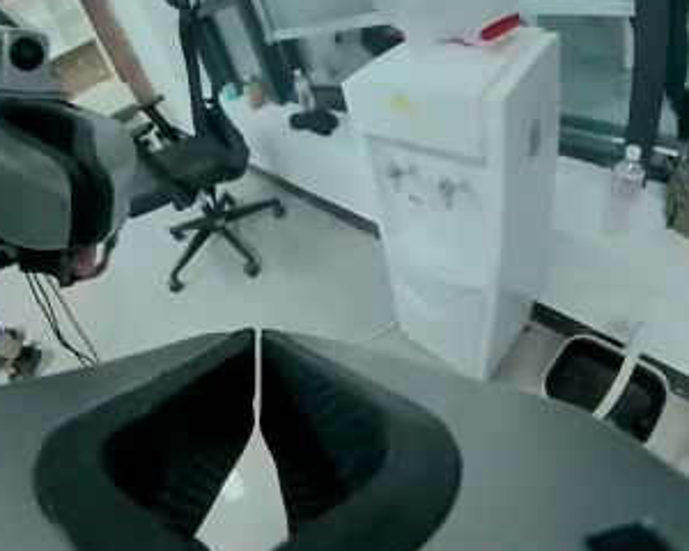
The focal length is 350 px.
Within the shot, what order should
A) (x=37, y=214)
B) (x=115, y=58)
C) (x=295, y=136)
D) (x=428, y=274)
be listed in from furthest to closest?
1. (x=115, y=58)
2. (x=295, y=136)
3. (x=428, y=274)
4. (x=37, y=214)

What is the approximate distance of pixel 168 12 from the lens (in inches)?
68.33

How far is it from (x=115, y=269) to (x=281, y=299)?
1035 millimetres

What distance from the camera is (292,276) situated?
1.452 m

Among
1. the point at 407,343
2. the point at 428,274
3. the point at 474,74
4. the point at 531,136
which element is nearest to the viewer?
the point at 474,74

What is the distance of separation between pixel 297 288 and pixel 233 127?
70.8 centimetres

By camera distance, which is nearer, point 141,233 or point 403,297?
point 403,297

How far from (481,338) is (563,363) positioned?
20.2cm

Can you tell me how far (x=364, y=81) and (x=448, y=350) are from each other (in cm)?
74.5

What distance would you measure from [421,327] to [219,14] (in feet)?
7.419

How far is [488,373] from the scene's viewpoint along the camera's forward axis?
0.979 meters

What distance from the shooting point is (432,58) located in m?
0.479

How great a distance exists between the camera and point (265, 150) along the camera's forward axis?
175.9 centimetres

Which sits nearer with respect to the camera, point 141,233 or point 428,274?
point 428,274

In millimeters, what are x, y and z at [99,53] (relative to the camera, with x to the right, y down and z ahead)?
(-2189, -1917, 2183)

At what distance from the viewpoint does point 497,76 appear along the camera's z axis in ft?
1.359

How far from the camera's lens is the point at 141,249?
1.764 metres

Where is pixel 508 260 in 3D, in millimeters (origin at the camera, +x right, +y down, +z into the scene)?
(304, -17, 654)

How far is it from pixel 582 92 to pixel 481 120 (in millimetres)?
796

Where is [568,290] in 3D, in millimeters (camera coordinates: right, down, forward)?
(600, 67, 924)

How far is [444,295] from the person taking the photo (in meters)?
0.823

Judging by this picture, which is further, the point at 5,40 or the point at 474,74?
the point at 474,74

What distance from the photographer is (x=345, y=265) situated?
1.433 metres
